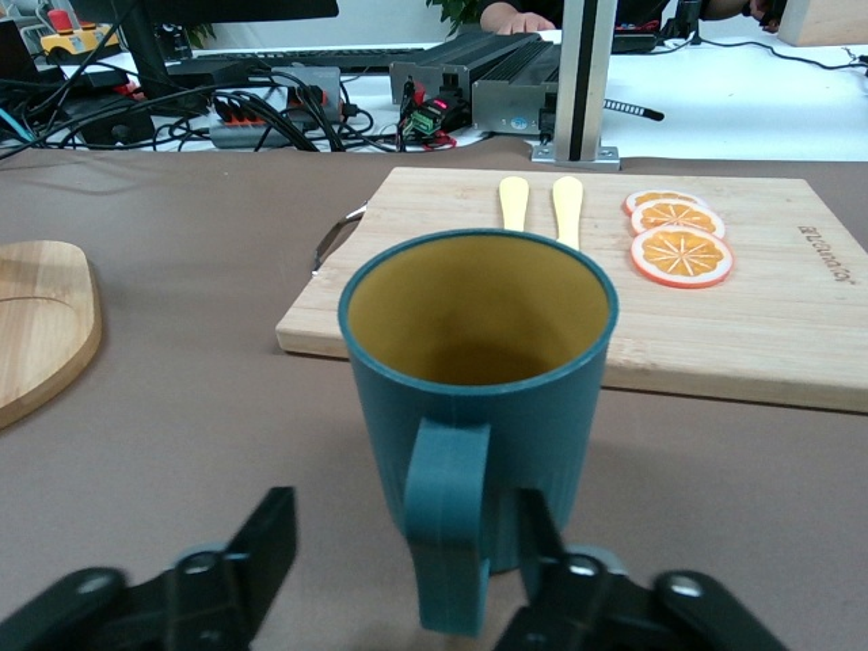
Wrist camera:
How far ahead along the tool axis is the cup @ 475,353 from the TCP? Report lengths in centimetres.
5.4
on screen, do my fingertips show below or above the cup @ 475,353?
below
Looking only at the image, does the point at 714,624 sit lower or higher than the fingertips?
lower
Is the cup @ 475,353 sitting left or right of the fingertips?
right
